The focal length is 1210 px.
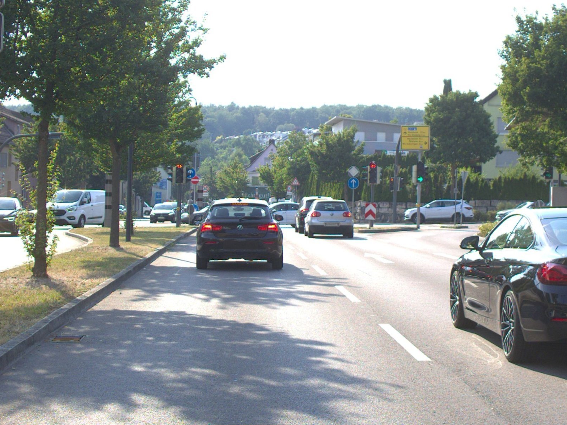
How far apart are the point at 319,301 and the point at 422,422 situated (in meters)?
8.88

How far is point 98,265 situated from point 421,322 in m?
10.3

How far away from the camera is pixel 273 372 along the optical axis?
404 inches

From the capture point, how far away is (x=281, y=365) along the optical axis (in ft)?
35.4

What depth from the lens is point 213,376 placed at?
9.95m

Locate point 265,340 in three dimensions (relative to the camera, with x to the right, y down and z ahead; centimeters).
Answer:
(-18, 132, 1264)

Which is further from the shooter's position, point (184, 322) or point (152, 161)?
point (152, 161)

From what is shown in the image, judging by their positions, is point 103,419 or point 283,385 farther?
point 283,385

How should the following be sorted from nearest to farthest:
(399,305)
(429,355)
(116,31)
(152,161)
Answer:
(429,355) → (399,305) → (116,31) → (152,161)

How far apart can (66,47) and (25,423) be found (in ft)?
34.9

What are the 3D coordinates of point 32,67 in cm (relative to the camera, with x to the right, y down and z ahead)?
(-373, -214, 1798)

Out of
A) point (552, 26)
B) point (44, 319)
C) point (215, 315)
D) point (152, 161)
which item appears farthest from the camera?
point (152, 161)

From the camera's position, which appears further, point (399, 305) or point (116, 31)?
point (116, 31)

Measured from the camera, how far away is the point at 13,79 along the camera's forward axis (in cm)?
1767

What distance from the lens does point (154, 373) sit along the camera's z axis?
10127mm

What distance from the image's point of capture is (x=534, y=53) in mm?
38194

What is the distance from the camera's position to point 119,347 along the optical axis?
1172cm

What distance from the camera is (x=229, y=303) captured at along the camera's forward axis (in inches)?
660

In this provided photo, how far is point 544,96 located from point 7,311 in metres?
25.1

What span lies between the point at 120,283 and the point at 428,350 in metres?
8.05

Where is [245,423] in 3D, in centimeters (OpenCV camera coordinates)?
(-25, 138, 801)

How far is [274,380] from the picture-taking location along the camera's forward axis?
984 cm

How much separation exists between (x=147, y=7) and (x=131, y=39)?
747 mm
